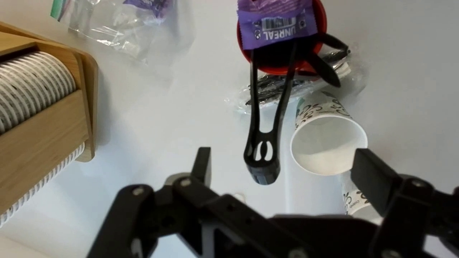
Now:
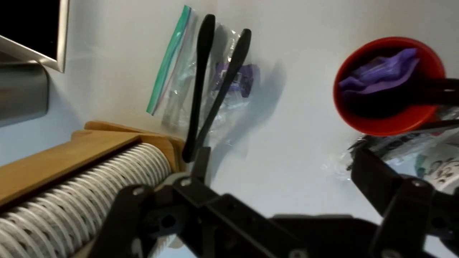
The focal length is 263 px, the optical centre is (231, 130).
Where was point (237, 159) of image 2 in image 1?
[148, 82]
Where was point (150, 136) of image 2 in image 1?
[49, 45]
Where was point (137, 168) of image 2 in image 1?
[32, 80]
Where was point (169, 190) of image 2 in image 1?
on the gripper
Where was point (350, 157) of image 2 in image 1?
[249, 94]
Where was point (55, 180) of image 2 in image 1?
out of view
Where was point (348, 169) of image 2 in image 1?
[246, 104]
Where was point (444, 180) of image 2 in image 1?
[305, 120]
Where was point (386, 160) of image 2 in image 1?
[275, 100]
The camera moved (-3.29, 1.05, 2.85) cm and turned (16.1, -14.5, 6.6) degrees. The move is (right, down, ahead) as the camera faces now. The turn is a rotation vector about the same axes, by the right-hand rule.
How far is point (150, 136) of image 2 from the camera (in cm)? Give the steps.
In image 1: (49, 45)
Lens distortion: small
Corrected for the turn = (49, 45) rotated by (-16.1, 14.5, -6.6) degrees = (136, 142)
Parallax in x = 136 - 150 = -14 px
Pixels from centre = 136 - 231 = -95 px
Depth = (focal length · move right - pixels from centre · move ahead) / parallax = (263 · (-3.29) - (-95) · 2.85) / (-14) = (-865.27 - (-270.75)) / (-14) = -594.52 / (-14) = 42.5 cm
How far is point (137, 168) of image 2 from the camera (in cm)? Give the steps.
In image 1: (32, 80)
Lens distortion: small
Corrected for the turn = (32, 80) rotated by (-16.1, 14.5, -6.6) degrees = (122, 173)
Parallax in x = 122 - 137 = -15 px
Pixels from centre = 122 - 231 = -109 px
Depth = (focal length · move right - pixels from centre · move ahead) / parallax = (263 · (-3.29) - (-109) · 2.85) / (-15) = (-865.27 - (-310.65)) / (-15) = -554.62 / (-15) = 37.0 cm
